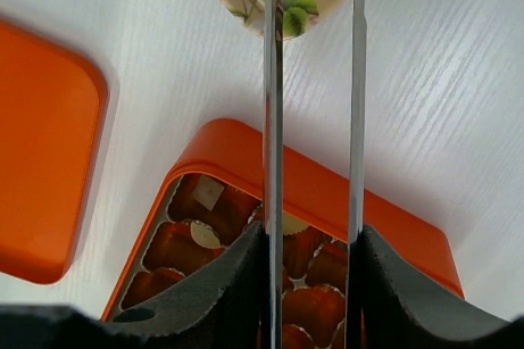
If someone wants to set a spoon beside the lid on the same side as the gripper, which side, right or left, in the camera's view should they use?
right
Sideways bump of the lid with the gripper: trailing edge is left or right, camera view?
right
